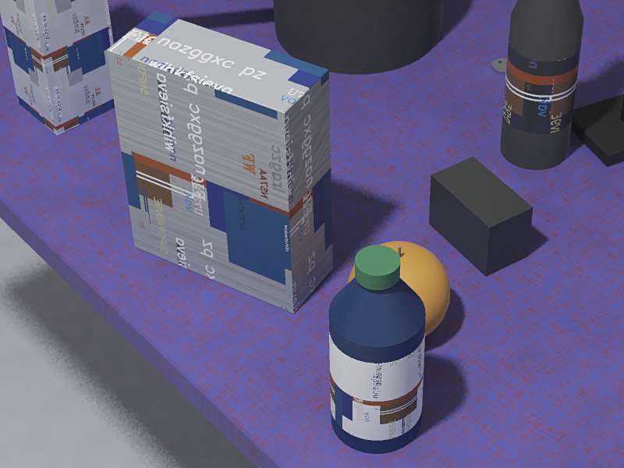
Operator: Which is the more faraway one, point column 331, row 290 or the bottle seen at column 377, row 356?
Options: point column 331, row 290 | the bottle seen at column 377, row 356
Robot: point column 331, row 290
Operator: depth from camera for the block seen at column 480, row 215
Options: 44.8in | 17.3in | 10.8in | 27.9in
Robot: 44.8in
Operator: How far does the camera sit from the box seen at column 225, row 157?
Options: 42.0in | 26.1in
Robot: 42.0in
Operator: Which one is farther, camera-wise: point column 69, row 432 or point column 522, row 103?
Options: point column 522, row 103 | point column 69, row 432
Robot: point column 69, row 432
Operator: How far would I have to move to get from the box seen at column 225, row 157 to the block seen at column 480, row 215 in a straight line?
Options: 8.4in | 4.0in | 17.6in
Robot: 8.4in
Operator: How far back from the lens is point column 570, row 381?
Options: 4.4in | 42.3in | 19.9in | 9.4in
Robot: 42.3in
